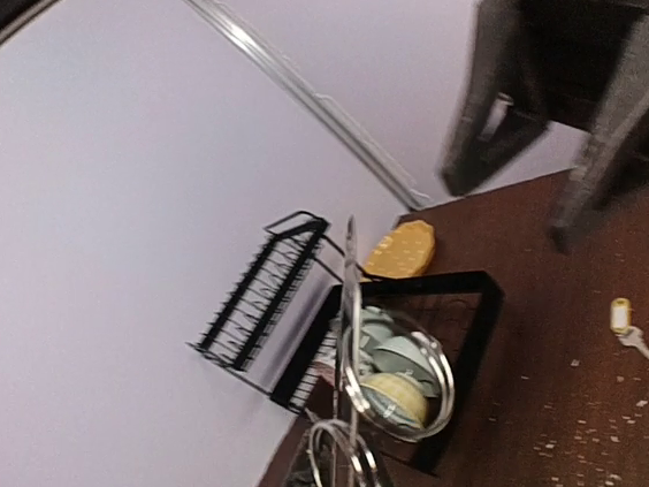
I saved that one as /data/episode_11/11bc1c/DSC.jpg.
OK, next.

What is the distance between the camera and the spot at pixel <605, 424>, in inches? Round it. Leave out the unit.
12
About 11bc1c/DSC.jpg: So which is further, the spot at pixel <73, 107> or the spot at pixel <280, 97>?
spot at pixel <280, 97>
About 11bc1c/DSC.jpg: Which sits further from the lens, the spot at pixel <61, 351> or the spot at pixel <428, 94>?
spot at pixel <428, 94>
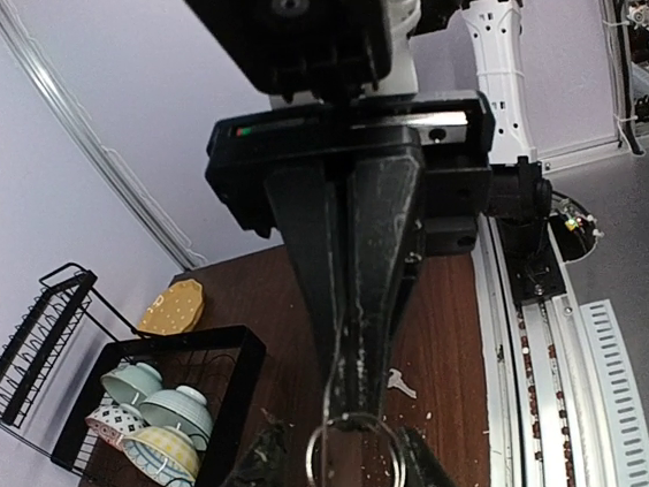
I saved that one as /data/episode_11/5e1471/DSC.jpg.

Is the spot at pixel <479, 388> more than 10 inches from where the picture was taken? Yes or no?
yes
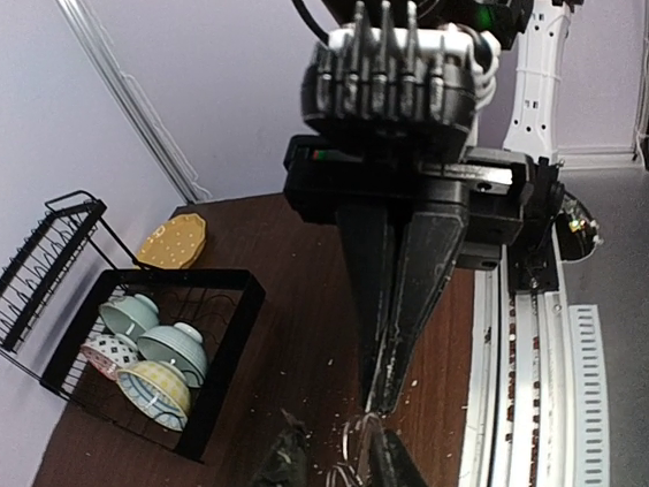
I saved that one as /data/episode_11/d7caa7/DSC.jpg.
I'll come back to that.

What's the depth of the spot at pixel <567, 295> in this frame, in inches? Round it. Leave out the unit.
17
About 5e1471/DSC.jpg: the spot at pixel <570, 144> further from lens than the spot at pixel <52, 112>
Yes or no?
no
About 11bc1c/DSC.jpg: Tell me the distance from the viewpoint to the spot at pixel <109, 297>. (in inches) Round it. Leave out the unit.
24
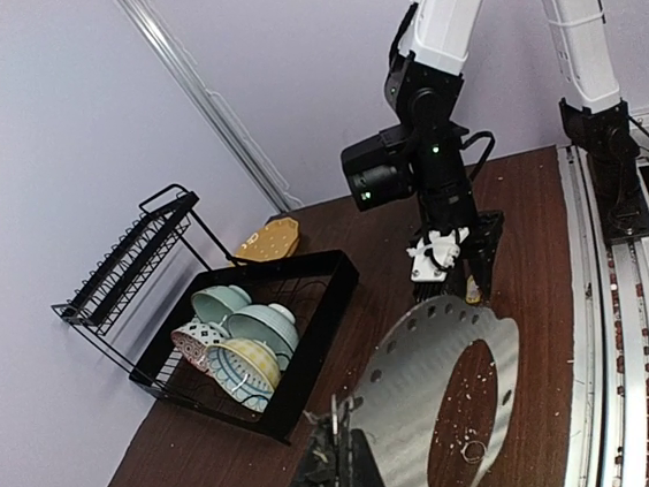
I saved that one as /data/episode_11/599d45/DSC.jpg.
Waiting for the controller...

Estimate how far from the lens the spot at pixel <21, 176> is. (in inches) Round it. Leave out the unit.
21
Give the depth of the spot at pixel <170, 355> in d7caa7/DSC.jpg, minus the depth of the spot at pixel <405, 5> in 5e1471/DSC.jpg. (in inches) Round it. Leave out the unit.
15
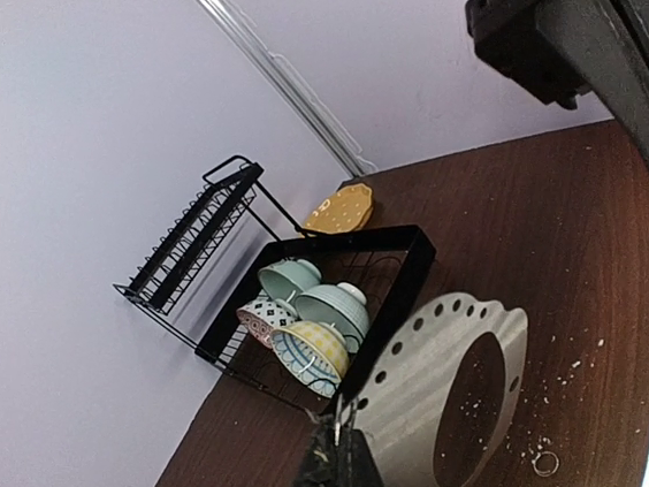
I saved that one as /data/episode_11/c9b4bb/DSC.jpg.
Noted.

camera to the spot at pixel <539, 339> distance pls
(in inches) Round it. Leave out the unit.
14
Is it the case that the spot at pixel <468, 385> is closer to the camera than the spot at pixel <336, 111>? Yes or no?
yes
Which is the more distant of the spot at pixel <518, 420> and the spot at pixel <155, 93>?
spot at pixel <155, 93>
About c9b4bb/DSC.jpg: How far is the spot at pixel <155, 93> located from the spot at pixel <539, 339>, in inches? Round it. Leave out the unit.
30
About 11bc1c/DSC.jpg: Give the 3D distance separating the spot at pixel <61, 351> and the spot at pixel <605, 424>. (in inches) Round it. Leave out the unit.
31
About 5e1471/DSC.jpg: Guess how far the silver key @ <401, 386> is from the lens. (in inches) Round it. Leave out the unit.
17
